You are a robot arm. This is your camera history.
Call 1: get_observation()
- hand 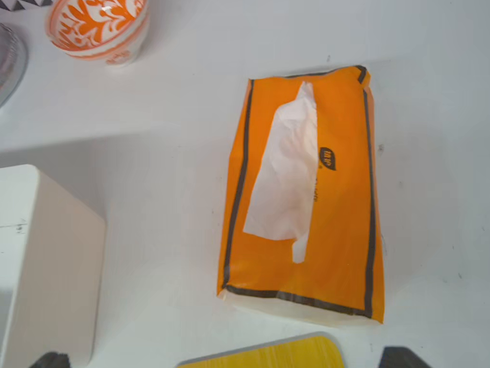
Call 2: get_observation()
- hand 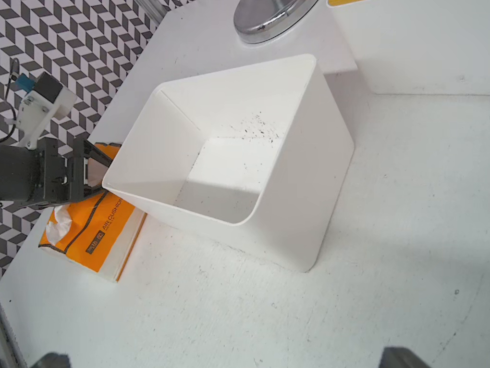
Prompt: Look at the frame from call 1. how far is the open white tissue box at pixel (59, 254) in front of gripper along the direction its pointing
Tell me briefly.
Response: 11.5 cm more.

